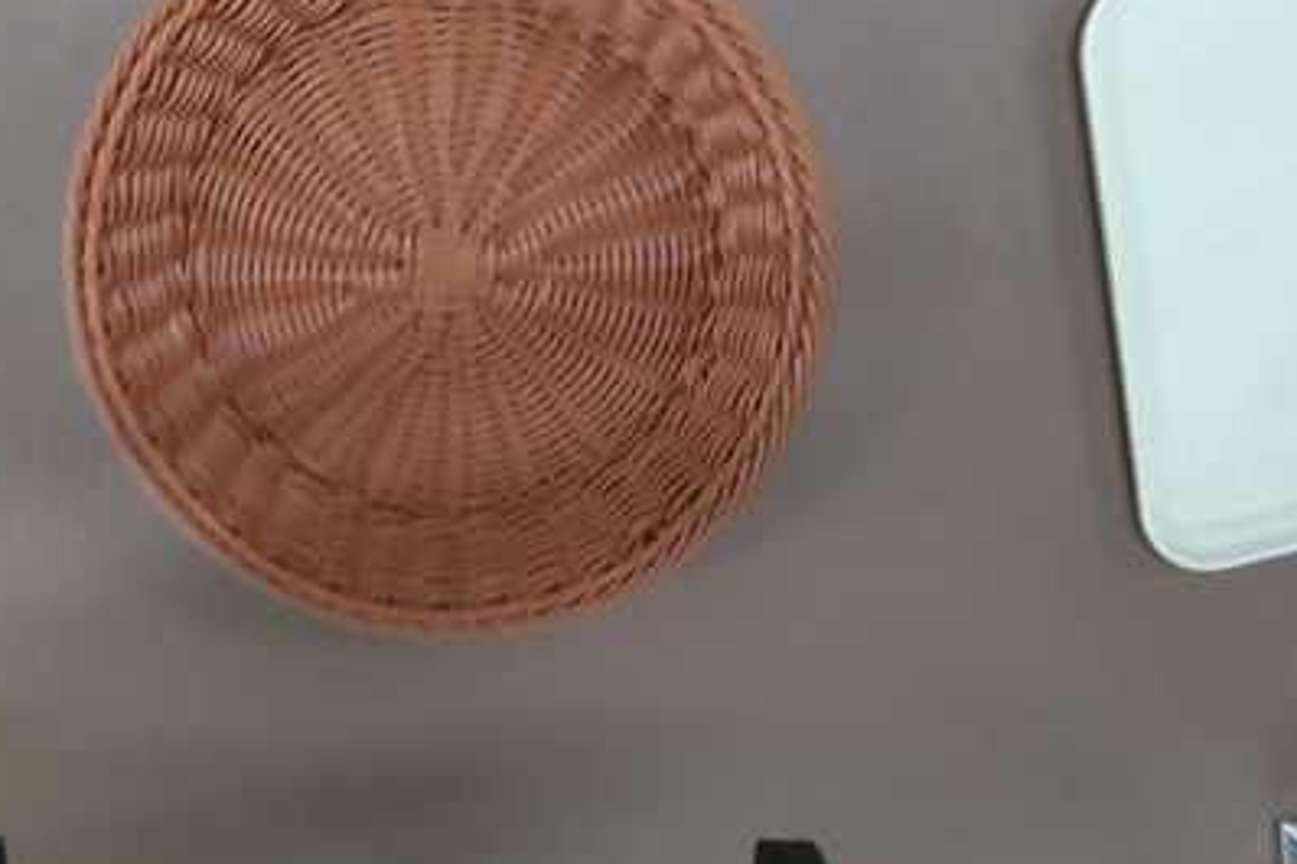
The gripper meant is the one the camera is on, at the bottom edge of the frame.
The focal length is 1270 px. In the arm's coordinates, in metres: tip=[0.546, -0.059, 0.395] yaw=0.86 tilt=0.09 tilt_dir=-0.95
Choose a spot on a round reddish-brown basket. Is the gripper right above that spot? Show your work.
Round reddish-brown basket: pixel (451, 210)
Going straight down, the gripper lands at: (470, 346)
Offset right in the picture: about -0.008 m
Offset up in the picture: about 0.057 m
Picture right, in the arm's axes = (cos(yaw), sin(yaw)) = (cos(0.86), sin(0.86)) = (0.652, 0.758)
Picture up, in the arm's axes = (-sin(yaw), cos(yaw)) = (-0.758, 0.652)
Move = offset right * picture right + offset up * picture up = -0.008 * (0.652, 0.758) + 0.057 * (-0.758, 0.652) = (-0.048, 0.031) m
Target = tip + move = (0.546, -0.059) + (-0.048, 0.031) = (0.498, -0.028) m
Length of the move = sqrt((-0.048)^2 + 0.031^2) = 0.057 m
Lined up (within 0.02 m)? 0.057 >= 0.02, so no
